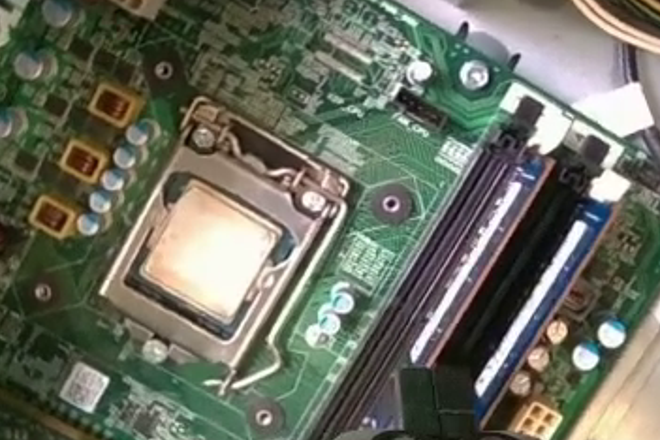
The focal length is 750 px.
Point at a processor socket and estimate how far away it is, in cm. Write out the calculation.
Position in the image: (241, 219)
Edges: (175, 346), (278, 141)
Span in the image = sqrt((278 - 175)**2 + (346 - 141)**2) = 229 px
Real span ~ 6.7 cm
Distance from the camera = focal length * real span / span in the image = 750 * 6.7 / 229 = 21.9 cm
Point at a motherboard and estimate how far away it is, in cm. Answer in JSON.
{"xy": [173, 185], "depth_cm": 21.0}
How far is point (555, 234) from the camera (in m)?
0.197
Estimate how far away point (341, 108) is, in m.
0.211
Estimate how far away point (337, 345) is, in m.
0.220
